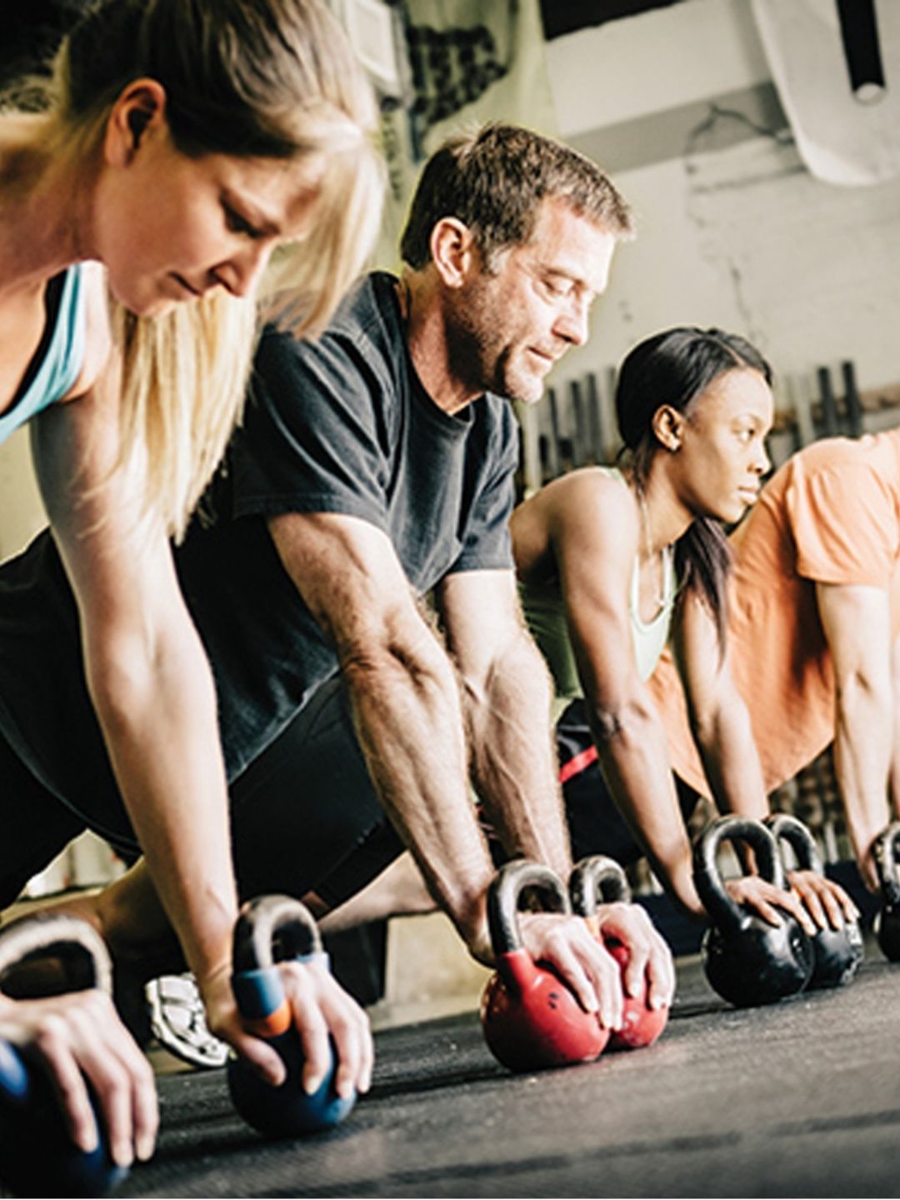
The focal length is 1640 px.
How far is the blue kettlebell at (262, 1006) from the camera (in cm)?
125.0
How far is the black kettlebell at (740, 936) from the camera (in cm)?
215.6
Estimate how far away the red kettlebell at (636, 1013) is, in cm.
175.2
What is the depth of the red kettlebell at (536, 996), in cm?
161.7
